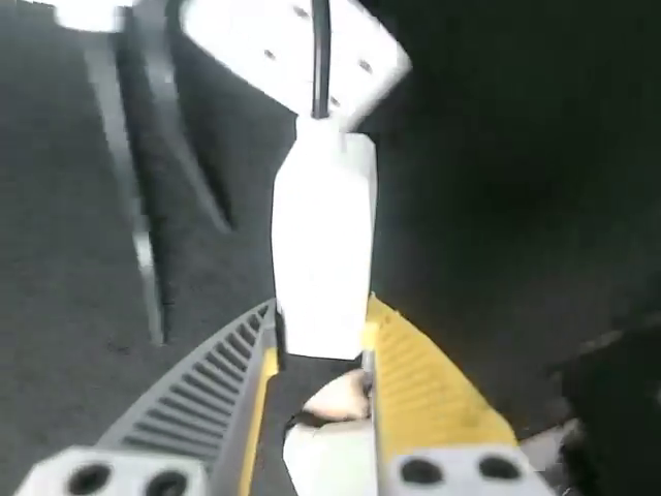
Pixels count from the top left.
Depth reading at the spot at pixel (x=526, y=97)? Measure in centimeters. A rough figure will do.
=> 14
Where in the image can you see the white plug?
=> (x=320, y=228)
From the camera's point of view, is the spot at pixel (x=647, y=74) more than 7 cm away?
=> Yes
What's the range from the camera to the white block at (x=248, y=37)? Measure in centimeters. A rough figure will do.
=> 13
